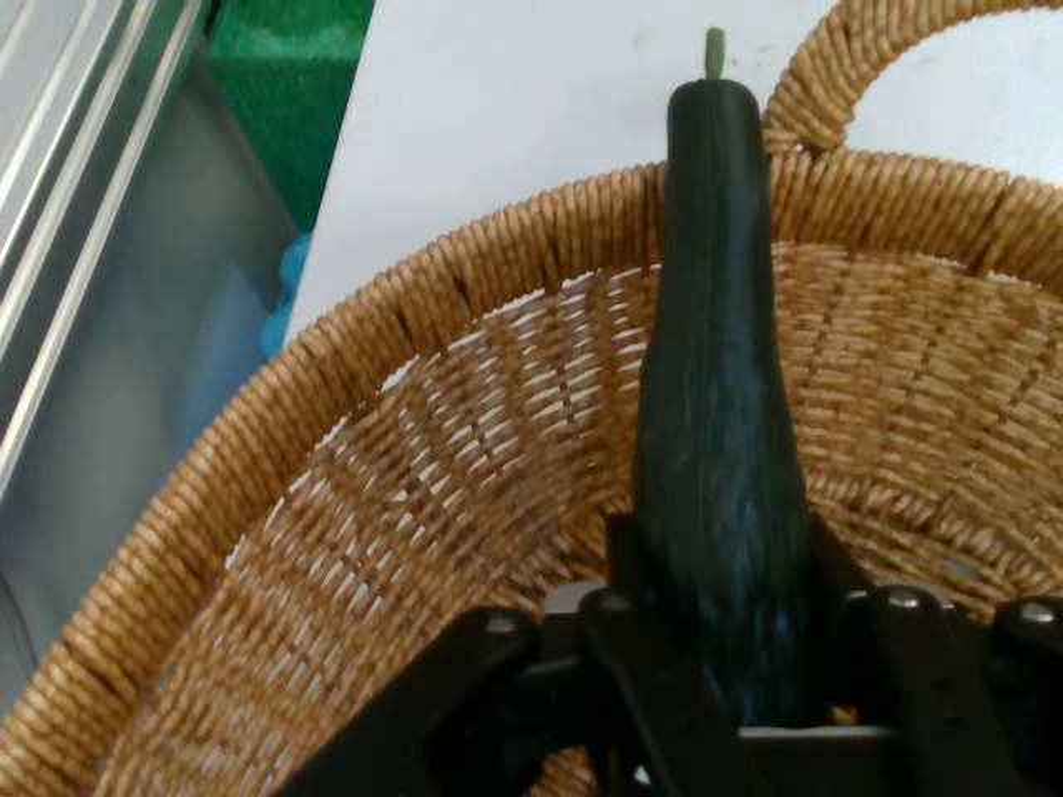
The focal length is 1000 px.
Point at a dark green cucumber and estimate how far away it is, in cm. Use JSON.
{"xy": [721, 505], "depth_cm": 16.0}
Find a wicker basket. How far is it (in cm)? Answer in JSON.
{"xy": [377, 510], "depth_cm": 23.5}
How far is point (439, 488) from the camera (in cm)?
24.3
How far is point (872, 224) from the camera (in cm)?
22.2
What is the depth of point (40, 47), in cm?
45.0
